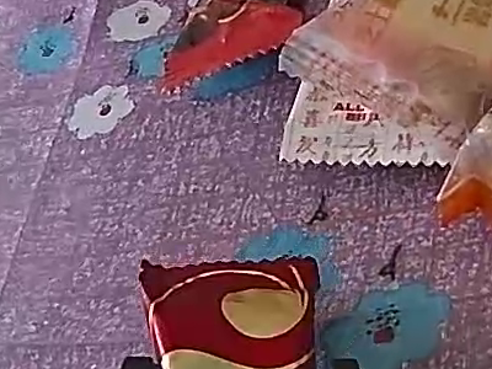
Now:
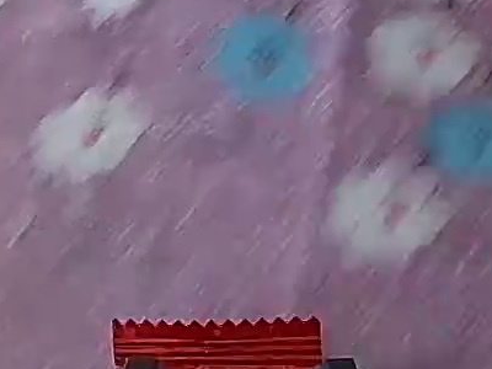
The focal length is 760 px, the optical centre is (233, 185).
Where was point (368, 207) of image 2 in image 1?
[93, 106]
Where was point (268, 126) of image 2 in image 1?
[43, 83]
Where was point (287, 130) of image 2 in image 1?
[53, 82]
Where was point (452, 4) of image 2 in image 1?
out of view
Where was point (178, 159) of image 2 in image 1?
out of view
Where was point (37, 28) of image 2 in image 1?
out of view
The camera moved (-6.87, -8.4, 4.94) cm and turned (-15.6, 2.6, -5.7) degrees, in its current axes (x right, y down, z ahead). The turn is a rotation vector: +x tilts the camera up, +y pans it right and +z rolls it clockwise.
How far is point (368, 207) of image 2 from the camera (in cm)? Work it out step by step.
In image 1: (93, 106)
Lens distortion: small
With the camera's turn undone = (93, 106) rotated by (15.6, -2.6, 5.7) degrees = (66, -134)
Disparity in y = -134 - 207 = -341 px
Pixels from centre = -134 - 185 = -319 px
Depth = (focal length × move down - pixels from centre × move ahead) / disparity = (760 × (-8.4) - (-319) × 4.94) / (-341) = (-6384 - (-1575.86)) / (-341) = -4808.14 / (-341) = 14.1 cm
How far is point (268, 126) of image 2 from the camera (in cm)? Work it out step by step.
In image 1: (43, 83)
Lens distortion: too large to triangulate
Depth ≈ 15.6 cm
